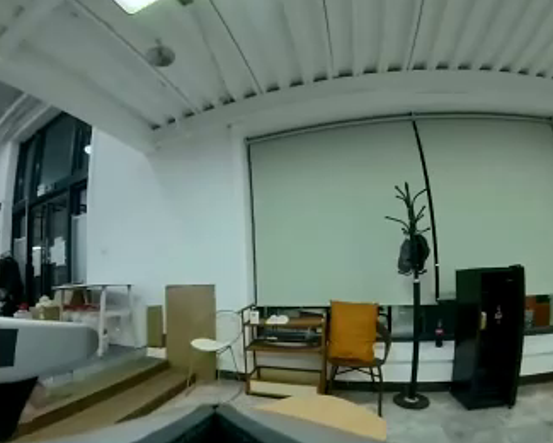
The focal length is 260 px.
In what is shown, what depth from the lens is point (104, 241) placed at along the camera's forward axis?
3069mm

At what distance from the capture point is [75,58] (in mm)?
1721

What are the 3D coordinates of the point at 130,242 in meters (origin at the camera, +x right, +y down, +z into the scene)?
(-1.870, 0.223, 2.954)

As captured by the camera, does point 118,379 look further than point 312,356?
No

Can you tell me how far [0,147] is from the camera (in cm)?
469.4

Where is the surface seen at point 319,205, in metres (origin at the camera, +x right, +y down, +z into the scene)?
(0.439, -0.169, 2.745)

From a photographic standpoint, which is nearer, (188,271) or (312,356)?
(312,356)

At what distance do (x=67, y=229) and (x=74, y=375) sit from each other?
331.5cm

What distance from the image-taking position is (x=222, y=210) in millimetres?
2777

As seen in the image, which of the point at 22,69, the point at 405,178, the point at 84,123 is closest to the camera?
the point at 22,69

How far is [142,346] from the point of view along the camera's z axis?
2.511 meters

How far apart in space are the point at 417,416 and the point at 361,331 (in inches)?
32.39

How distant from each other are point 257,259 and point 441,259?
6.049 feet

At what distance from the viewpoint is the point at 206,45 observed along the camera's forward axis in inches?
80.23

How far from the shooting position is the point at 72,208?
3.850m

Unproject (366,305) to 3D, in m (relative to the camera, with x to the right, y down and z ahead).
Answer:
(0.815, 0.709, 2.200)

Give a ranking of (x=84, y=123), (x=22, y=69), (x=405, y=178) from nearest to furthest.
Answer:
(x=22, y=69) < (x=405, y=178) < (x=84, y=123)

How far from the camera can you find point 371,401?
6.222 feet

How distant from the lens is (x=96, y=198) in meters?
3.267

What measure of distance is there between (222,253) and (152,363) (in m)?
1.424

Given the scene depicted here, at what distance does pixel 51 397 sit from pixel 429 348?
10.862 feet

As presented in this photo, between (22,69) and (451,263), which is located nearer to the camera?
(22,69)

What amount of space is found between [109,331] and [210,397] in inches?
63.06
